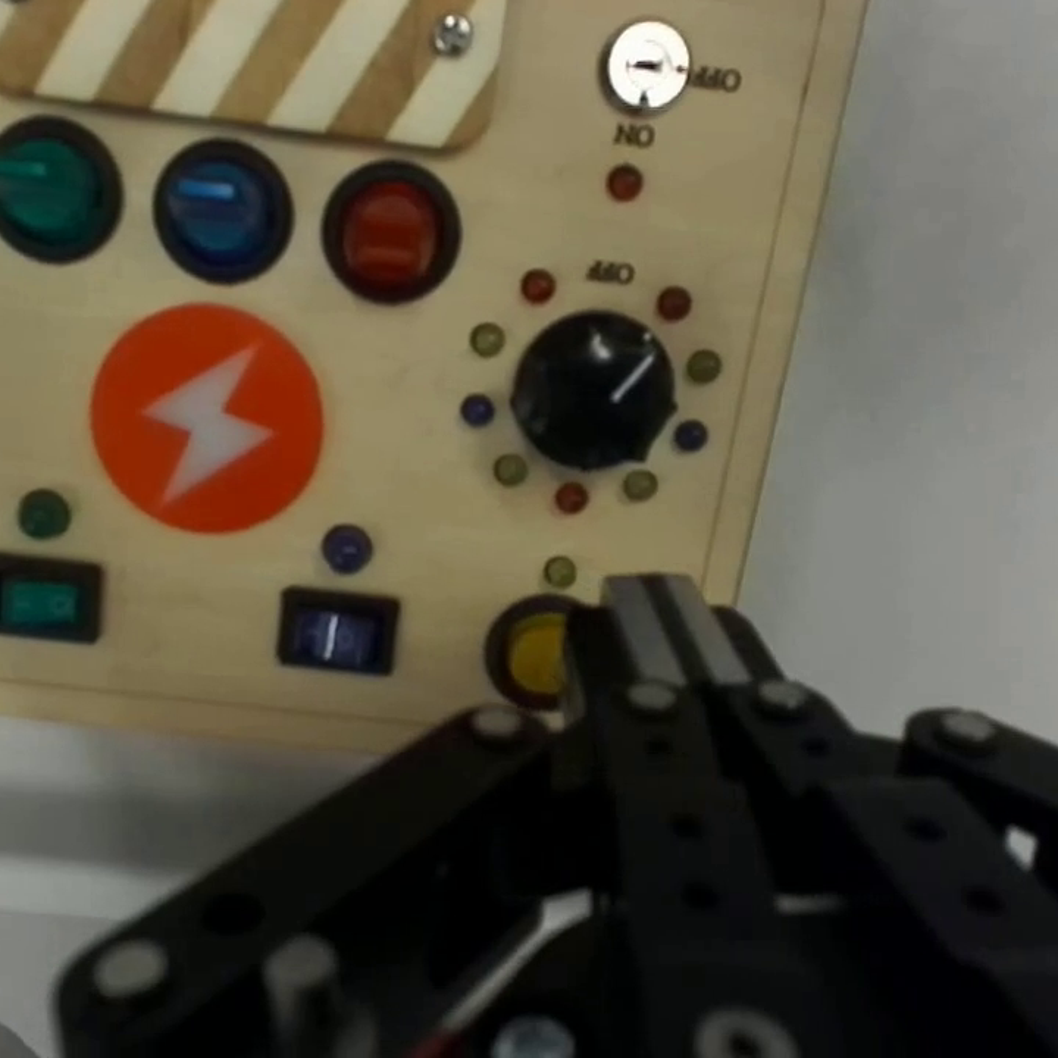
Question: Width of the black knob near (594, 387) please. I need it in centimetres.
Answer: Roughly 2.5 cm

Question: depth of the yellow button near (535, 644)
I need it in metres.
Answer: Roughly 0.188 m

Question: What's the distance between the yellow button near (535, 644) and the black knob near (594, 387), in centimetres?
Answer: Roughly 4.9 cm

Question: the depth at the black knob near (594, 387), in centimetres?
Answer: Roughly 16.4 cm

